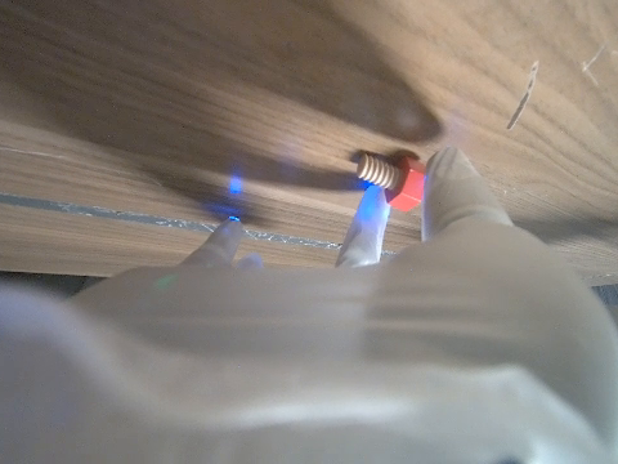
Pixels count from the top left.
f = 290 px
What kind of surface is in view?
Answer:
It is a brown surface with a wood grain pattern and some light scratches.
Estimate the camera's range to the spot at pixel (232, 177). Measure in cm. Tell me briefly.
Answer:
It's roughly 16.3 centimeters from the lens.
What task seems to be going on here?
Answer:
A pale hand or gripper seems to be grasping or handling a toy-like bolt with a red end.
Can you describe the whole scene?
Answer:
Pale, smooth fingers reach in from the bottom of the view towards a small threaded piece with a red end. Behind them is a brown wood-grain surface with shadows and a few scratches. Spots of blue light show on and near the fingers.
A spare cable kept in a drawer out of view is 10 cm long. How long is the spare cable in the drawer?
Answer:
The spare cable is 10 cm long.
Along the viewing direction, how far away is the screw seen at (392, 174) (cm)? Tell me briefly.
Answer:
Roughly 14.6 centimeters.
